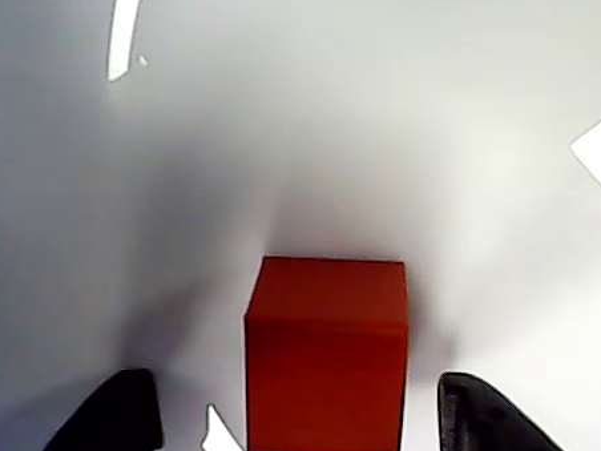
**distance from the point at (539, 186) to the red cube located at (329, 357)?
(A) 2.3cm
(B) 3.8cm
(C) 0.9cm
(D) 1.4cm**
B

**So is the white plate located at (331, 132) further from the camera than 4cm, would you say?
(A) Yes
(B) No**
A

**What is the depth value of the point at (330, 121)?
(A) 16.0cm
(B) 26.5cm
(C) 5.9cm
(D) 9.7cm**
D

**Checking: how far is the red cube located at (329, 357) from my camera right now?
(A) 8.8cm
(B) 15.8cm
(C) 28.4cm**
A

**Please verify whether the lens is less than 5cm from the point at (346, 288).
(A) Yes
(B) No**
B

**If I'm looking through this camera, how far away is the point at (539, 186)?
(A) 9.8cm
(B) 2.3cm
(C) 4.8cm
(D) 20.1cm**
A

